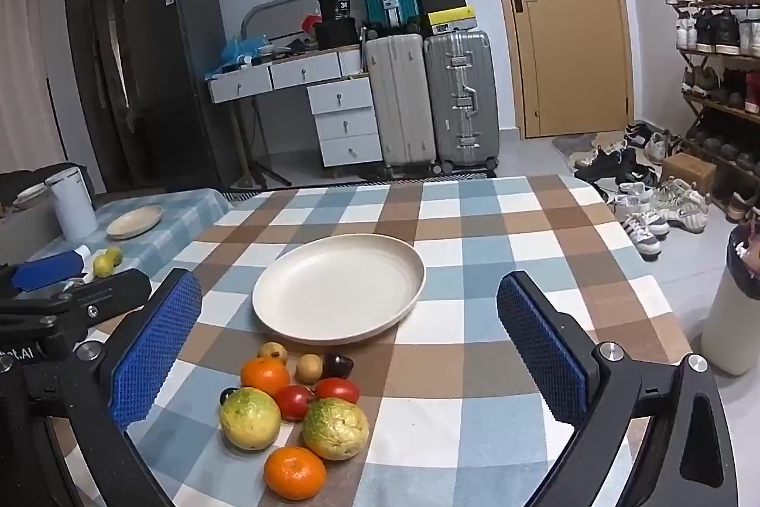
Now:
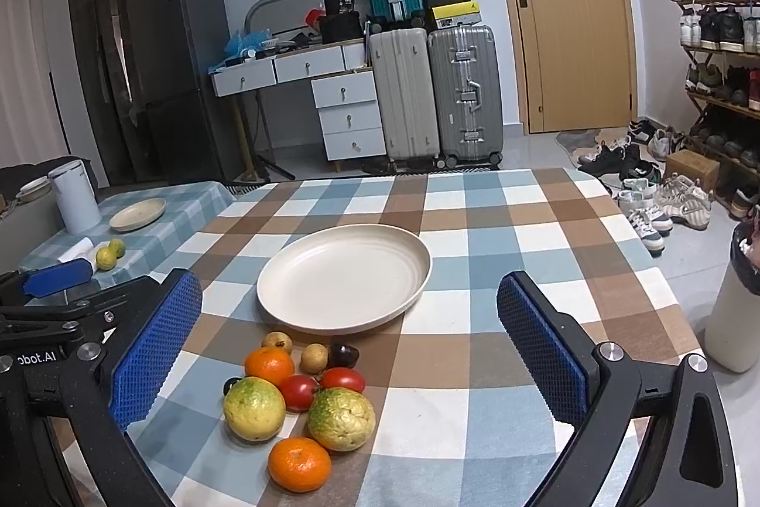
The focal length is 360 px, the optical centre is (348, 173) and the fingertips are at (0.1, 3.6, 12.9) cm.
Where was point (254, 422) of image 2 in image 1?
[250, 431]
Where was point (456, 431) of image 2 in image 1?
[450, 440]
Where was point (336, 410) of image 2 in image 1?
[330, 420]
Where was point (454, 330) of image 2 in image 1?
[447, 340]
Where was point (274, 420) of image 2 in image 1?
[270, 429]
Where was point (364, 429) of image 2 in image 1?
[358, 439]
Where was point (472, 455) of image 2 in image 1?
[465, 464]
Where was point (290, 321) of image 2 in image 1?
[285, 332]
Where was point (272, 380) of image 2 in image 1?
[268, 390]
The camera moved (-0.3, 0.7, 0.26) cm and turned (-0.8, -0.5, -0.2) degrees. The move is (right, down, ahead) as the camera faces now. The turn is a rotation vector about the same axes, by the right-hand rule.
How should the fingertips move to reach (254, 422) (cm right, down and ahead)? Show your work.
Same point in image 1: (250, 431)
Lens distortion: too large to triangulate
Depth by eye ≈ 20.9 cm
Right of the camera ≈ -6.9 cm
Down from the camera ≈ 18.1 cm
From the fingertips = (right, down, depth) - fingertips = (-6.9, 18.1, 20.9) - (0.1, 3.6, 12.9) = (-7.0, 14.5, 8.0) cm
Would closing now pinch that exact spot? no
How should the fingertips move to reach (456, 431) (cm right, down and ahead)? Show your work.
Same point in image 1: (450, 440)
Lens distortion: too large to triangulate
Depth by eye ≈ 20.7 cm
Right of the camera ≈ 8.0 cm
Down from the camera ≈ 19.1 cm
From the fingertips = (right, down, depth) - fingertips = (8.0, 19.1, 20.7) - (0.1, 3.6, 12.9) = (7.9, 15.5, 7.8) cm
Would closing now pinch that exact spot? no
